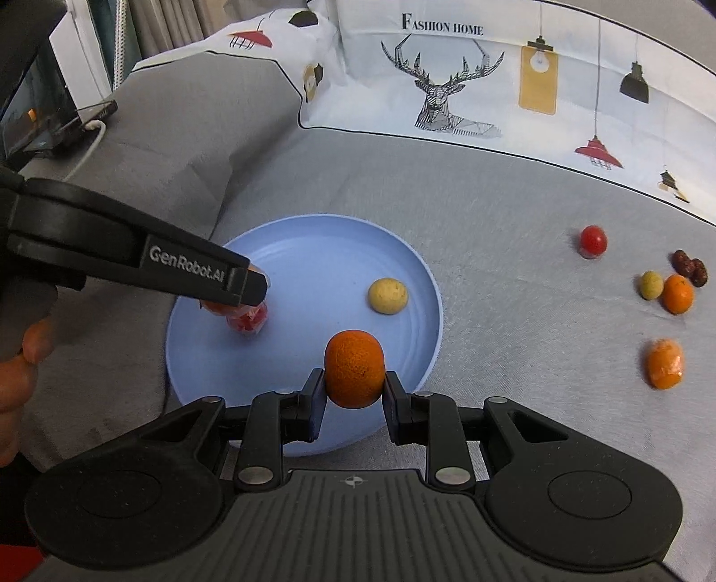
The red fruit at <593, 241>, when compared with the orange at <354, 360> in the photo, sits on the right.
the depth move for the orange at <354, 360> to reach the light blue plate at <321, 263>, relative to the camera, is farther
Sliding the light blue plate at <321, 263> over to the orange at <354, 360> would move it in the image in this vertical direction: down.
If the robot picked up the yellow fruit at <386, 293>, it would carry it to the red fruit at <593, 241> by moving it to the right in the frame.
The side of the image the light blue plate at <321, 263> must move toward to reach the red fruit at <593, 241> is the right.
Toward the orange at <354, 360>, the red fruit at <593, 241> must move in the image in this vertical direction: down.
